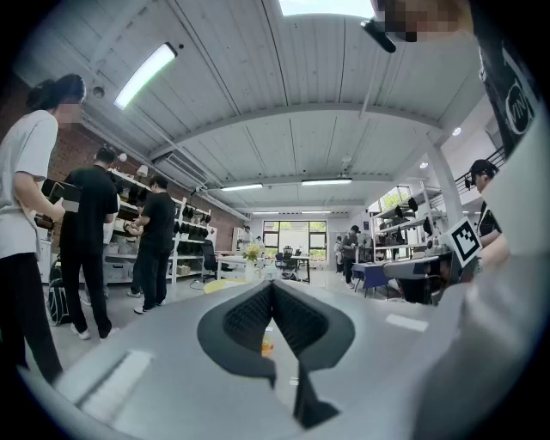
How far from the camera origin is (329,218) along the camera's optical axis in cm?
529.1

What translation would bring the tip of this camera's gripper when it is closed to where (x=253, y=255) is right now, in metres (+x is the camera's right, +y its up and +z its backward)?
(-0.148, -0.249, -0.896)

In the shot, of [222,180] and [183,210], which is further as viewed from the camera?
[222,180]

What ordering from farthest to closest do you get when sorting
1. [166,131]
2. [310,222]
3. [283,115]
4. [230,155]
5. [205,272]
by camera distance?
1. [310,222]
2. [205,272]
3. [230,155]
4. [166,131]
5. [283,115]

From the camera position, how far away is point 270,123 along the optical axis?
1893 mm

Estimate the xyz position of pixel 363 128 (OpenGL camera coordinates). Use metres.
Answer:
(1.602, 1.554, -1.698)

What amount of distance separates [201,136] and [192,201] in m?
2.536

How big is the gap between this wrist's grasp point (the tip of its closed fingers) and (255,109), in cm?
230.5

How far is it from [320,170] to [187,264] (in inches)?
180.84

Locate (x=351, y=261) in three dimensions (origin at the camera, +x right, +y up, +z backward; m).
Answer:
(2.165, -1.196, -3.107)

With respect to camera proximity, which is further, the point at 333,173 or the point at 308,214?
the point at 308,214

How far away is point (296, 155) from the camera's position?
8.690ft

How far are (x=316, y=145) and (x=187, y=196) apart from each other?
3.833 m

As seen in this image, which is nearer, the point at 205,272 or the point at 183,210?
the point at 183,210

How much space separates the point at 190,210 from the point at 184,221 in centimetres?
30.4

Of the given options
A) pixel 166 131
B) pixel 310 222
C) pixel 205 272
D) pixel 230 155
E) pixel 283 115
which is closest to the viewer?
pixel 283 115

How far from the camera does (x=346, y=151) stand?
234.8 centimetres

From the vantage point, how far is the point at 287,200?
5.298 m

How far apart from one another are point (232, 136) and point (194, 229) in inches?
97.45

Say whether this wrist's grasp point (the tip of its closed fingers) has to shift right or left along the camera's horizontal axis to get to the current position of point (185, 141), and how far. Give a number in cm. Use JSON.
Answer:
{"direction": "left", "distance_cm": 160.4}

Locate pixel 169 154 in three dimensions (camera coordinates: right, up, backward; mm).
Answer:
(-2201, 1380, -2210)

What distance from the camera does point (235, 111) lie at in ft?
5.401

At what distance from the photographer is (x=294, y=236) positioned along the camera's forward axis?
207.34 inches

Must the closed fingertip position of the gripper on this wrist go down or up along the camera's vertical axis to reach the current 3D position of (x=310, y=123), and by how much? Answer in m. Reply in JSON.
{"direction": "up", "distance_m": 1.626}

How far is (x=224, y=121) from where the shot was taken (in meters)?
1.749

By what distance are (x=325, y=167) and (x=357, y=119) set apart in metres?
1.428

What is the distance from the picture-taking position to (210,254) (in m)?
3.162
